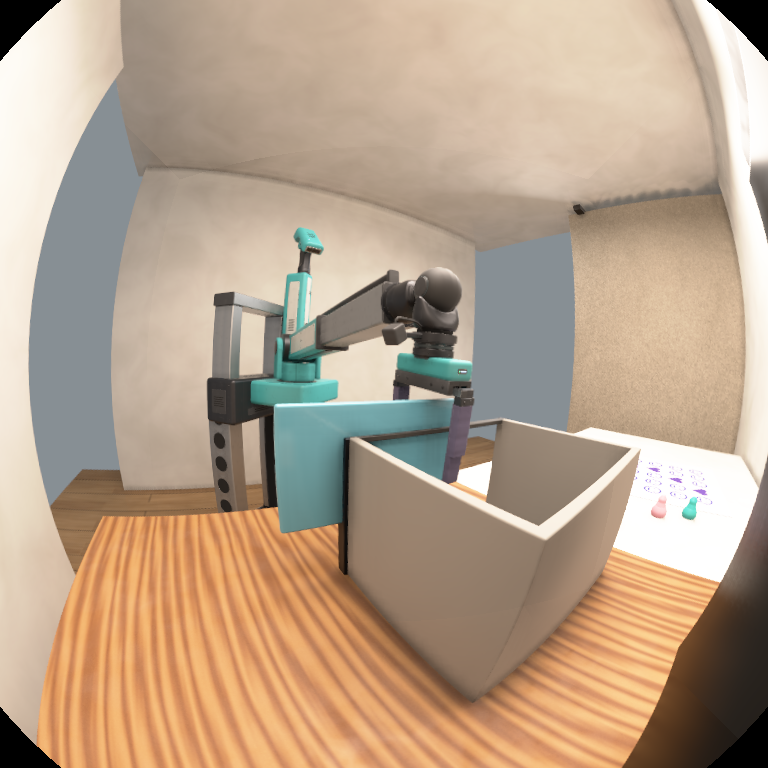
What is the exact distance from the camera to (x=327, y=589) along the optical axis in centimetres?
35.2

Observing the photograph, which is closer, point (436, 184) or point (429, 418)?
point (429, 418)

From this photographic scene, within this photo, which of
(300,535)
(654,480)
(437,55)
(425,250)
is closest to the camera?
(300,535)

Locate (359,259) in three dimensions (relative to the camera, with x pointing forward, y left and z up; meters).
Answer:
(2.581, 0.222, 1.129)

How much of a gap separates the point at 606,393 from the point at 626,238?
1265 mm

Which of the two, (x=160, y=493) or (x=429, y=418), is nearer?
(x=429, y=418)

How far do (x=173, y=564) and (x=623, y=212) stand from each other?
3084 millimetres

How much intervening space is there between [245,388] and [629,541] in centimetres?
127.1

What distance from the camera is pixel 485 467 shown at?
101.1 centimetres

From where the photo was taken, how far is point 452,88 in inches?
41.08

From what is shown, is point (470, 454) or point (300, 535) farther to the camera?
point (470, 454)

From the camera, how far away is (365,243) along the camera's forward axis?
8.506 ft

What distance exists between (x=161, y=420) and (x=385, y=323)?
2164 mm

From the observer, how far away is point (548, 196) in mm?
1989

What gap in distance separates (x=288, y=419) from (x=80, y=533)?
80.55 inches

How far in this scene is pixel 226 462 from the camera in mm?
1038

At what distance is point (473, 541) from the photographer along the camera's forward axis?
198 millimetres

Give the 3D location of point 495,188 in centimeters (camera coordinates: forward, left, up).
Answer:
(206.2, -94.1, 165.0)

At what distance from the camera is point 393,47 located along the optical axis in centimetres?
78.3

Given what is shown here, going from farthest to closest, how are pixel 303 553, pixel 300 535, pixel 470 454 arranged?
pixel 470 454, pixel 300 535, pixel 303 553

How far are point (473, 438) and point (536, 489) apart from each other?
3968 mm

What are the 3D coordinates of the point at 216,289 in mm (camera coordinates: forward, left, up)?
(1971, 1267, 715)

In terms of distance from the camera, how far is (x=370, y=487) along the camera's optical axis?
0.33 metres
